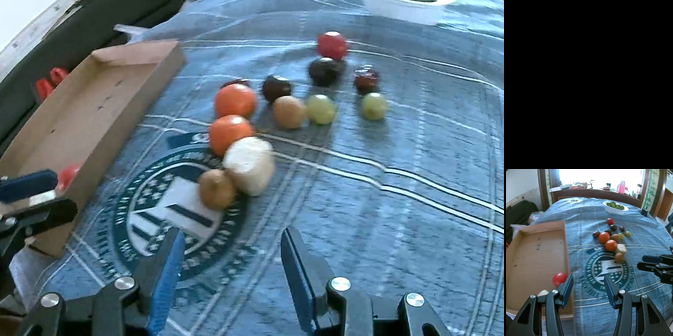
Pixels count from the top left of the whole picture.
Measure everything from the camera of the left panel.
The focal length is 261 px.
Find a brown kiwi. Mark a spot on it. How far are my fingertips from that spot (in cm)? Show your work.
Where the fingertips would meet: at (232, 241), depth: about 12.9 cm
Brown kiwi: at (218, 189), depth: about 16.9 cm
Ahead = object depth - fingertip depth = 16.9 - 12.9 = 4.0 cm
Right of the fingertips: about -0.9 cm
Down from the fingertips: about -2.4 cm
Straight-line distance = sqrt(ahead^2 + right^2 + down^2) = sqrt(4.0^2 + (-0.9)^2 + (-2.4)^2) = 4.8 cm
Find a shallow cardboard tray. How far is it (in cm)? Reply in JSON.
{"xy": [99, 111], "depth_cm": 31.8}
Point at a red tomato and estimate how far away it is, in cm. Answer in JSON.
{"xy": [68, 173], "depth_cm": 22.3}
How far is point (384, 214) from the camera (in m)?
0.140
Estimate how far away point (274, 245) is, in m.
0.155
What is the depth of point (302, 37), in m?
0.285
